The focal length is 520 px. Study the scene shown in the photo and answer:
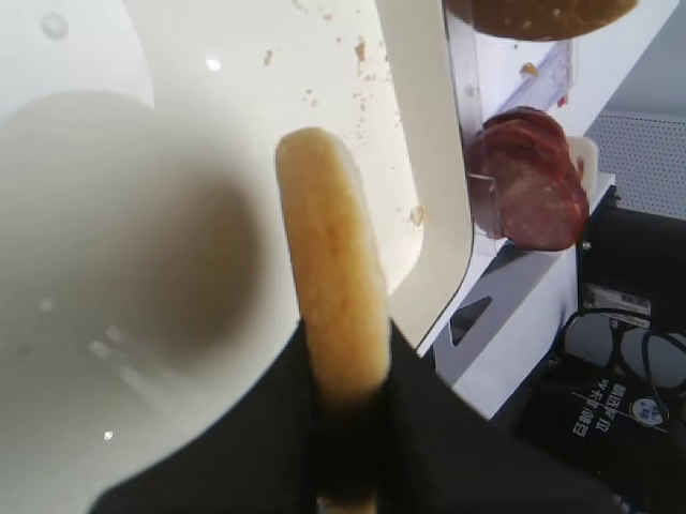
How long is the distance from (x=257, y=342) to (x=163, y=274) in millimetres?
52

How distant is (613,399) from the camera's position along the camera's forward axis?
2451 millimetres

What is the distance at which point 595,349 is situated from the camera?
508 mm

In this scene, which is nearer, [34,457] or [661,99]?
[34,457]

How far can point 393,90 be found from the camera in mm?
225

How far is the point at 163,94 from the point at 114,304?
0.060 meters

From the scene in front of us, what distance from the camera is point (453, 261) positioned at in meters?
0.270

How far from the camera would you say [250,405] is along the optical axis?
3.12 inches

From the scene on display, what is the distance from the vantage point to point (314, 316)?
92 millimetres

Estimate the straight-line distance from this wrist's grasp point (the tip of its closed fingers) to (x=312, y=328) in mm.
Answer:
31

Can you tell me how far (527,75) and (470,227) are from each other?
0.126 metres

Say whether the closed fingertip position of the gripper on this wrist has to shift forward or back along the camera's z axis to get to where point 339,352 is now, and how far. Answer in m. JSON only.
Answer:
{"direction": "back", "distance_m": 0.031}

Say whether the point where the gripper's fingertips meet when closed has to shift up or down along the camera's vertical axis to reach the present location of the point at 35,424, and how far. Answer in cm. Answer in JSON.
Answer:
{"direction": "down", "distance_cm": 2.2}

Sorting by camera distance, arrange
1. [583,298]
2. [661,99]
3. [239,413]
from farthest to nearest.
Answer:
[661,99], [583,298], [239,413]

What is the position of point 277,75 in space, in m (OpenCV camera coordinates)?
(-0.022, -0.051, 0.173)

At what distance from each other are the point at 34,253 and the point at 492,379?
44.0 centimetres

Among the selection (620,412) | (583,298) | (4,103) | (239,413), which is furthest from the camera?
(620,412)

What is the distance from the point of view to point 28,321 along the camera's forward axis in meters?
0.131

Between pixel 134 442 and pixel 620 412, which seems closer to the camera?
pixel 134 442

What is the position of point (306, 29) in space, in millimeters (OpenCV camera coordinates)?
(-13, -69, 178)

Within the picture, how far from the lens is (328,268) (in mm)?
91

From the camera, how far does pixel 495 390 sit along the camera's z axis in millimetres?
505

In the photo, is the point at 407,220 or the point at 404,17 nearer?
the point at 404,17

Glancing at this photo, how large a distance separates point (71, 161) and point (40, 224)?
1.7 cm

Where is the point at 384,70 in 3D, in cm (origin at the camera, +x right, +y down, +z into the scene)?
(1.6, -6.7, 21.7)

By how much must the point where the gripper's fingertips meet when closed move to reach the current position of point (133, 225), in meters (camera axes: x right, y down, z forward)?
(-0.059, -0.030, 0.025)
